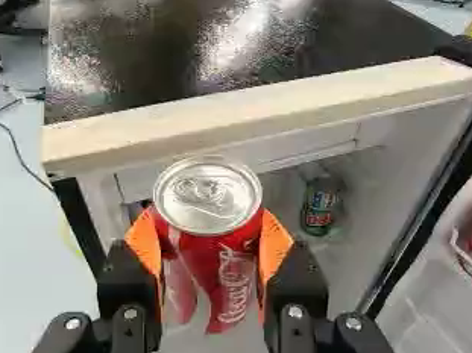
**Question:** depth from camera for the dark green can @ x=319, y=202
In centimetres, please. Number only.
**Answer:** 64.4

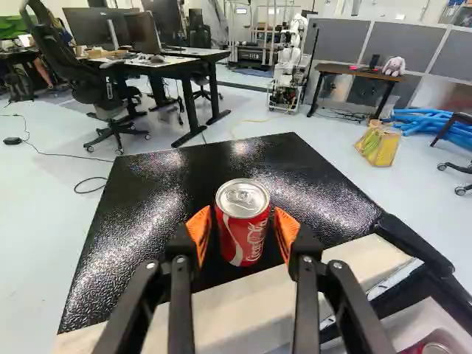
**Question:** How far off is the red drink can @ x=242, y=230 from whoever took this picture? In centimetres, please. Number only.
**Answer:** 17.2

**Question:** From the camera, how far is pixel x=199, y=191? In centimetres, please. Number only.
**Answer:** 32.5

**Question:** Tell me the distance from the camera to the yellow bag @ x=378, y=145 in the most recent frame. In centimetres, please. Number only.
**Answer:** 172.3

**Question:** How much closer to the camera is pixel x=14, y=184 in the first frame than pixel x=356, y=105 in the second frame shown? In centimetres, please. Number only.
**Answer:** 150.3

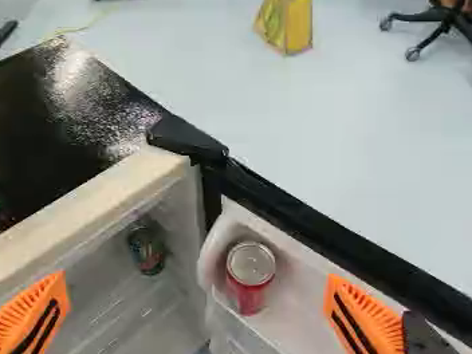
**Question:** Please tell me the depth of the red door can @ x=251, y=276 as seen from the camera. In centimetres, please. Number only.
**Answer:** 34.7

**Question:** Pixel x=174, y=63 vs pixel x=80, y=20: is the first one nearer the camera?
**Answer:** yes

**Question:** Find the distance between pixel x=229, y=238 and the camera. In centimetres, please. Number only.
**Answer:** 36.4

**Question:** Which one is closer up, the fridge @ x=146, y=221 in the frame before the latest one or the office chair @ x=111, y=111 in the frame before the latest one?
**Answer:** fridge

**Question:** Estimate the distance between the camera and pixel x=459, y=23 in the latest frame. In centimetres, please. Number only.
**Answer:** 213.5

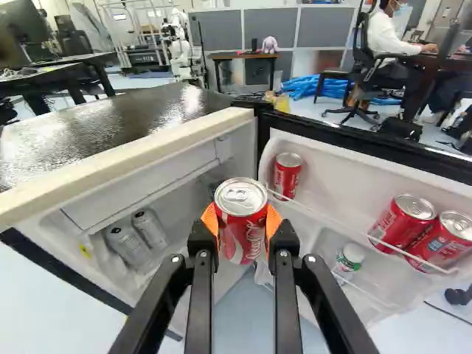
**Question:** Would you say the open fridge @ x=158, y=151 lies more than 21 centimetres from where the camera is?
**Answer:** yes

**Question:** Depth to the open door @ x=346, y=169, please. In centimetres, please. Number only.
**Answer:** 33.0

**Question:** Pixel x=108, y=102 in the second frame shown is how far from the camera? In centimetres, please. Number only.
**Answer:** 154.7

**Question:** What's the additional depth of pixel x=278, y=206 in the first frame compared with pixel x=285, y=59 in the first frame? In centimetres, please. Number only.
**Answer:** 35.8

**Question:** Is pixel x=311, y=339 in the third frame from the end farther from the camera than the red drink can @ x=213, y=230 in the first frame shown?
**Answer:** no

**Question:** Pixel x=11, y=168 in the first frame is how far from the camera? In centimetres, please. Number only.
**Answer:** 134.6

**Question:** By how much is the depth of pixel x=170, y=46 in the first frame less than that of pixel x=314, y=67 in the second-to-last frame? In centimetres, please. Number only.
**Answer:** 160.4

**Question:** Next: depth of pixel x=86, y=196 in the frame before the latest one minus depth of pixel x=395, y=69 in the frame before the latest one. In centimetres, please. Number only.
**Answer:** -169.5

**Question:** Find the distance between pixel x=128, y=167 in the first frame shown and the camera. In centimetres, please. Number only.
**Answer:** 29.5

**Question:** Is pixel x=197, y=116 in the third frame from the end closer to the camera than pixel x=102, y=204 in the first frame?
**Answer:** no

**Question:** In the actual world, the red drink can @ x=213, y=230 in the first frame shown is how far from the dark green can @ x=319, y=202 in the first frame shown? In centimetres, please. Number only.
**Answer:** 50.2

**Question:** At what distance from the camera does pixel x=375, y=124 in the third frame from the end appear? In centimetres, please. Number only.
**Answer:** 196.9

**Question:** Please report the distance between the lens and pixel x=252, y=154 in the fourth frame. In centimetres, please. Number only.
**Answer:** 47.3

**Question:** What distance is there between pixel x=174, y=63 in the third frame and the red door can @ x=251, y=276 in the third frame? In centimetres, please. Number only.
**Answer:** 192.6

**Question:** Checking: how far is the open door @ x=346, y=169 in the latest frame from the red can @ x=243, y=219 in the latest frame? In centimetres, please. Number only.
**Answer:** 26.2

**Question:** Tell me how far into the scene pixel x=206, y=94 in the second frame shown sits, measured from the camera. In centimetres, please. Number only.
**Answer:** 298.0

